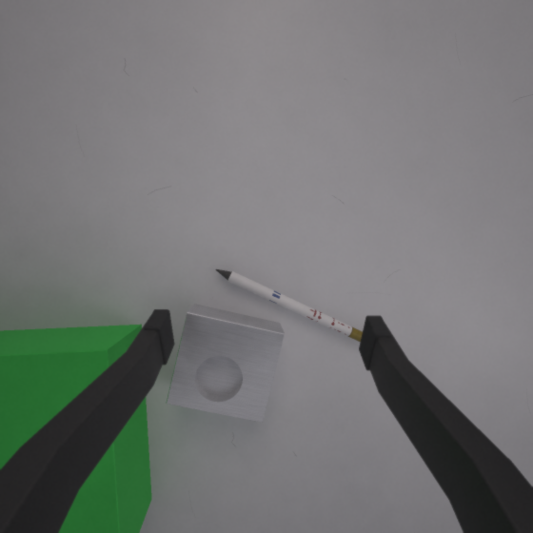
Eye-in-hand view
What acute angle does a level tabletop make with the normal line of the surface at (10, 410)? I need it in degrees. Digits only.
90
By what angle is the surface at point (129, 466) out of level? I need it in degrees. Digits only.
90
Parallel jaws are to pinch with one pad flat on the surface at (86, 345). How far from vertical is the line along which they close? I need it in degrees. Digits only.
90
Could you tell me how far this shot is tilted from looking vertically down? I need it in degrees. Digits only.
5
